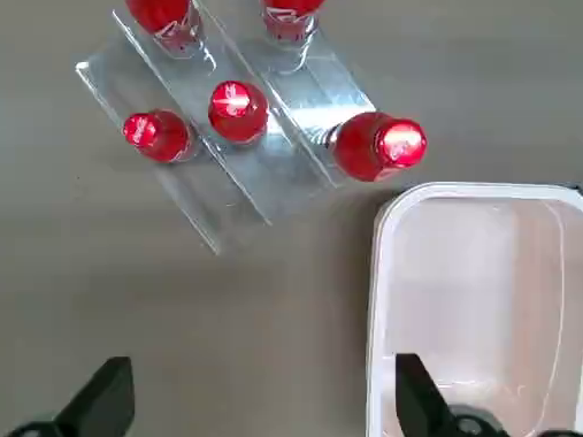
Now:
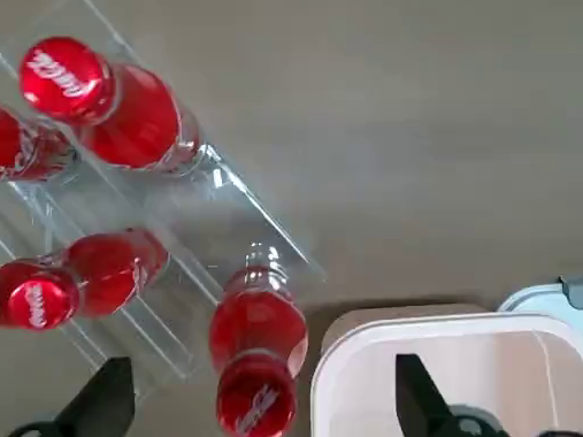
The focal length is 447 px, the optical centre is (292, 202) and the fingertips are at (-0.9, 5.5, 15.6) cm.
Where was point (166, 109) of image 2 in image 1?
out of view
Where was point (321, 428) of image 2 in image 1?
[383, 283]
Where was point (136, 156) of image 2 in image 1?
[301, 5]
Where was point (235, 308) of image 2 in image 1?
[363, 120]
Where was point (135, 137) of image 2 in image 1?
out of view
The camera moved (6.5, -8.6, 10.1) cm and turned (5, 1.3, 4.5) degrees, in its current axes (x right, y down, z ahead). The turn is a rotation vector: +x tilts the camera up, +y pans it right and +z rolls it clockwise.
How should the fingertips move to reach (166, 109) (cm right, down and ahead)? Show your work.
In image 1: out of view, so can't triangulate
Depth ≈ 21.5 cm
Right of the camera = (x - centre x) · depth / focal length = (166 - 292) · 21.5 / 447 = -6.1 cm
Down from the camera = (y - centre y) · depth / focal length = (109 - 202) · 21.5 / 447 = -4.5 cm
From the fingertips = (right, down, depth) - fingertips = (-6.1, -4.5, 21.5) - (-0.9, 5.5, 15.6) = (-5.2, -10.0, 5.9) cm
Is that point where the fingertips would close? no
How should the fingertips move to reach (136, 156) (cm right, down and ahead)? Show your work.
In image 1: (301, 5)
Lens distortion: small
Without the rotation = (301, 5) rotated by (-5, -1.3, -4.5) degrees = (277, 50)
Disparity in x = 277 - 136 = 141 px
Pixels from centre = 277 - 292 = -15 px
Depth = (focal length · move right - pixels from centre · move ahead) / disparity = (447 · 6.5 - (-15) · 10.1) / 141 = (2905.5 - (-151.5)) / 141 = 3057 / 141 = 21.7 cm
Right of the camera = (x - centre x) · depth / focal length = (136 - 292) · 21.7 / 447 = -7.6 cm
Down from the camera = (y - centre y) · depth / focal length = (156 - 202) · 21.7 / 447 = -2.2 cm
From the fingertips = (right, down, depth) - fingertips = (-7.6, -2.2, 21.7) - (-0.9, 5.5, 15.6) = (-6.7, -7.7, 6.1) cm
Is that point where the fingertips would close? no
